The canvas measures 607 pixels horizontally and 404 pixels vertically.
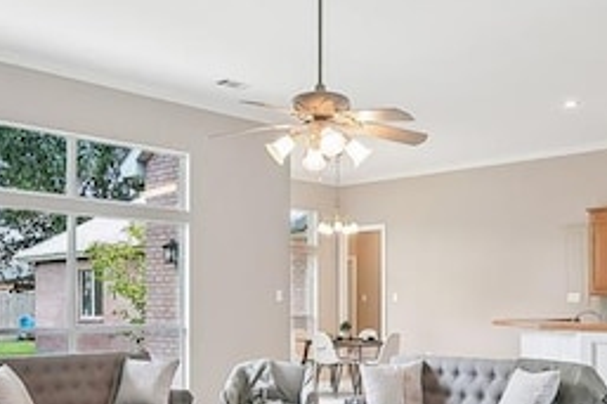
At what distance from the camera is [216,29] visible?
229 inches

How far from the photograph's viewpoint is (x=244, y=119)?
8.12m

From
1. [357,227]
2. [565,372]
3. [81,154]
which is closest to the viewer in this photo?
[565,372]

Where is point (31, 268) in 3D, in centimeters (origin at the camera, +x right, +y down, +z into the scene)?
(-225, 56, 650)

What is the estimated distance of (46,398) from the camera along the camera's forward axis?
520 centimetres

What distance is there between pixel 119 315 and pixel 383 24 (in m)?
3.45

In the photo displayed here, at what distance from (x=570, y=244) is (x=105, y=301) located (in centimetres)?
573

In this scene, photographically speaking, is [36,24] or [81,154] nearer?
[36,24]

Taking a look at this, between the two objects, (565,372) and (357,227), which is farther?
(357,227)

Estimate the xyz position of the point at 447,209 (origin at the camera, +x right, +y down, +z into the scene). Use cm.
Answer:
(199, 13, 1097)

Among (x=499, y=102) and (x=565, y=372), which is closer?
(x=565, y=372)

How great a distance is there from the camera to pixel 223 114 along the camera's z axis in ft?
26.0

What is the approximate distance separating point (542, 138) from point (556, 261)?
1.58 m

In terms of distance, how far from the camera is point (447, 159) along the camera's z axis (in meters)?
10.5

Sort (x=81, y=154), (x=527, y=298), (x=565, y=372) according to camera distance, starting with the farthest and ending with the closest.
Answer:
(x=527, y=298)
(x=81, y=154)
(x=565, y=372)

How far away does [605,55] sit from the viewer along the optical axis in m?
6.34

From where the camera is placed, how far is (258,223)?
8.06 metres

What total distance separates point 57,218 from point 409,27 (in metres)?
3.31

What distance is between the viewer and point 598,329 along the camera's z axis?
644cm

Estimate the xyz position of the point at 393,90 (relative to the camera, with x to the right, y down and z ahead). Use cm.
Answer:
(82, -99, 740)

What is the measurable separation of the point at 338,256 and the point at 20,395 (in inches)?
301

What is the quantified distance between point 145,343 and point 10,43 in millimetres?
2823

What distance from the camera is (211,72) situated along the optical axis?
684cm
